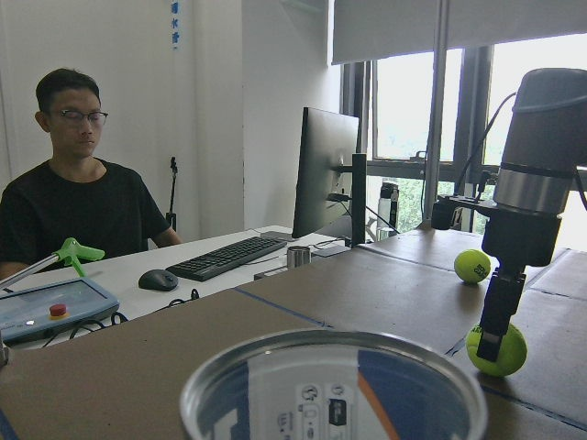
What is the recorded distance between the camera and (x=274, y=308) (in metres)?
0.712

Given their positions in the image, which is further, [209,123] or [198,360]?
[209,123]

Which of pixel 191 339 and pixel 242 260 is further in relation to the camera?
pixel 242 260

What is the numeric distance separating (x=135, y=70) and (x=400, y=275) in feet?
7.463

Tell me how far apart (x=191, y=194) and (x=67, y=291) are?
1706 mm

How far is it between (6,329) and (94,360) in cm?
35.9

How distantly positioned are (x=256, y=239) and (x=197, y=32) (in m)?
1.528

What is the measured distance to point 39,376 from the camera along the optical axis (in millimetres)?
502

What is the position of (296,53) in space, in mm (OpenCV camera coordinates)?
(16, -1034, 2611)

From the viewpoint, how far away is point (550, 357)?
0.557 meters

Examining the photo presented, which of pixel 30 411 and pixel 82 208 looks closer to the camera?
pixel 30 411

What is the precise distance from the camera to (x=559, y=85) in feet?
1.309

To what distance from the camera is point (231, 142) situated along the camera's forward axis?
2418 mm

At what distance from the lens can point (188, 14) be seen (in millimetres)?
2392

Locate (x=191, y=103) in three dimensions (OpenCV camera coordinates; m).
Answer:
(-0.606, -0.705, 2.518)

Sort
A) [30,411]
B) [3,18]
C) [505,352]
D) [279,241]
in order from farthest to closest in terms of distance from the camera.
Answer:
[3,18], [279,241], [505,352], [30,411]

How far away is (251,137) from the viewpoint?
2.406 m

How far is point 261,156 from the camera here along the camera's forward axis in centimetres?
249.0

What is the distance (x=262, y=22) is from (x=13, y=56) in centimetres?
127.4

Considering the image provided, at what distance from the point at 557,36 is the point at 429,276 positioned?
72.27 inches

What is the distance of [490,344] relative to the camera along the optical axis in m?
0.481

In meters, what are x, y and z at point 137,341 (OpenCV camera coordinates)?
(-0.217, 0.165, 0.591)

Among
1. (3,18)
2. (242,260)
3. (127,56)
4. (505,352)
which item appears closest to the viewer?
(505,352)
